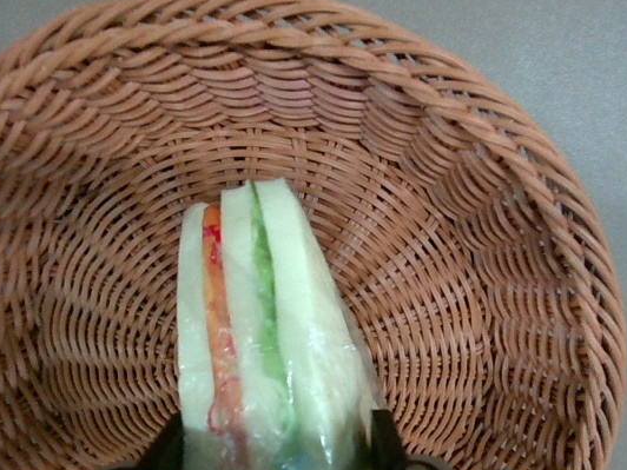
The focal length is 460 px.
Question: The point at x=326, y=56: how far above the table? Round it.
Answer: 6 cm.

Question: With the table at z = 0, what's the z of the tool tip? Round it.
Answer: 7 cm.

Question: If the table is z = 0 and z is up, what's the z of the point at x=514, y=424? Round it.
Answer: 3 cm.

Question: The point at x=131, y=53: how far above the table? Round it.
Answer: 5 cm.

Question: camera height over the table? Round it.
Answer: 21 cm.

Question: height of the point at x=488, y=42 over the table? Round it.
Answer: 0 cm.

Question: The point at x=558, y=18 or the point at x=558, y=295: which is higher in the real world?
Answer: The point at x=558, y=295.

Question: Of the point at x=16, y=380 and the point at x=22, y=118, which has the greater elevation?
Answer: The point at x=22, y=118.

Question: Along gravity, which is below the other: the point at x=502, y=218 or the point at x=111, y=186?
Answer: The point at x=111, y=186.

